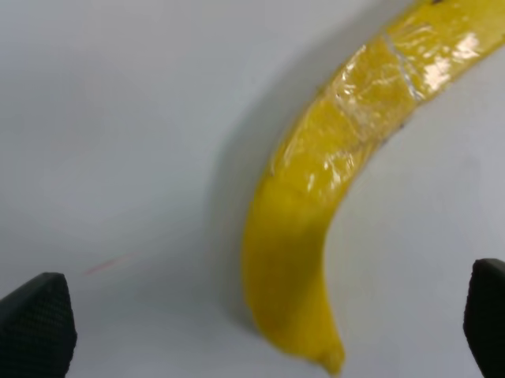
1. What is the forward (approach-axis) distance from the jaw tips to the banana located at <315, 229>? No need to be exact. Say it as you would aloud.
two inches
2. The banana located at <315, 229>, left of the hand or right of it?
right
